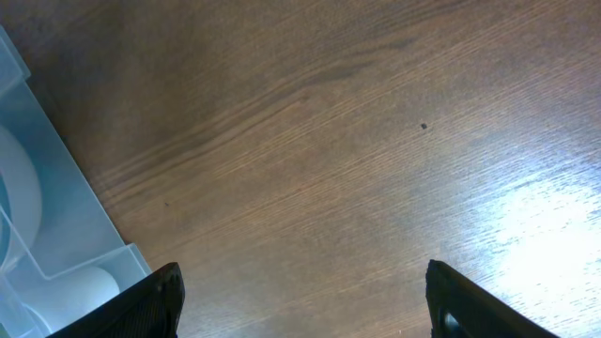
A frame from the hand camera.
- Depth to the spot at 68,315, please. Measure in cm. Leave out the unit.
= 35.1
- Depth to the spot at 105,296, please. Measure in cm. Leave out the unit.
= 33.8
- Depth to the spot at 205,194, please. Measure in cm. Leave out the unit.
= 30.4
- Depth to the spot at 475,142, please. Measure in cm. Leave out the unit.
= 25.9
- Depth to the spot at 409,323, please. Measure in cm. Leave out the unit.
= 28.9
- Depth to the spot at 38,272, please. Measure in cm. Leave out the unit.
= 35.0
